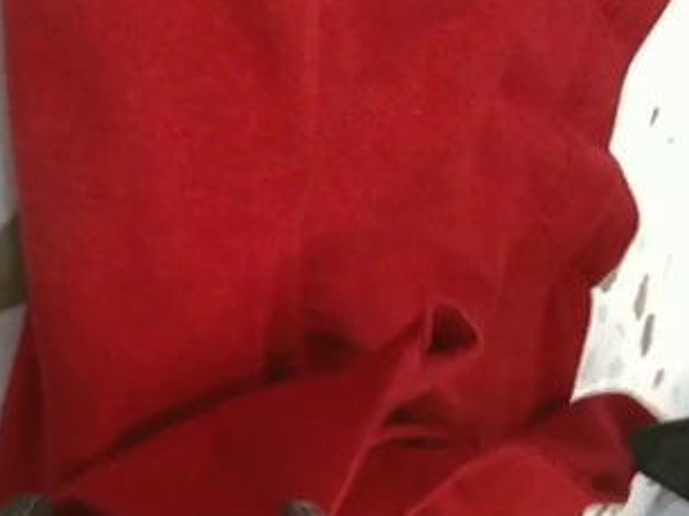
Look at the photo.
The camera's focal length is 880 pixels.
the spot at x=647, y=440 distance to camera: 297 mm
the spot at x=30, y=149-the spot at x=239, y=217 closer to camera: The spot at x=30, y=149
farther from viewpoint the spot at x=332, y=217 vs the spot at x=244, y=188: The spot at x=332, y=217
depth at the spot at x=226, y=460: 169 mm
distance from camera to the spot at x=158, y=129: 164 mm
